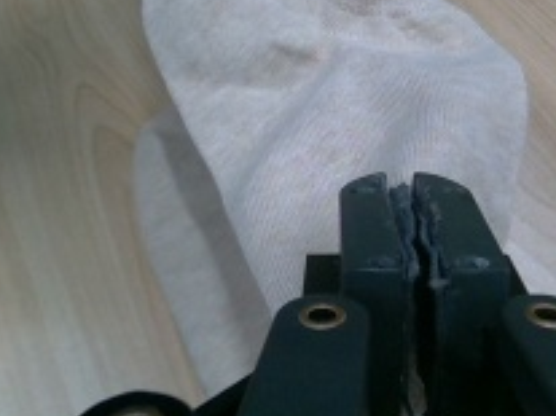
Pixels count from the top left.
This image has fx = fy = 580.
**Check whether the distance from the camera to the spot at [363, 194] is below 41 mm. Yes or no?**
no

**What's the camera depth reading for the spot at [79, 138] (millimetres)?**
261

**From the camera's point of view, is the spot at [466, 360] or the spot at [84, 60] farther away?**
spot at [84, 60]

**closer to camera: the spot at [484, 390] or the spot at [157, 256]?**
spot at [484, 390]

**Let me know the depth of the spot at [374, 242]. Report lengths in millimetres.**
80

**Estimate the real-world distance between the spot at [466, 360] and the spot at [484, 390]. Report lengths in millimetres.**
5

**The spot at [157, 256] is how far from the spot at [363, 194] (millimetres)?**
144

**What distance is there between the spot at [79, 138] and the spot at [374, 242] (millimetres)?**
208

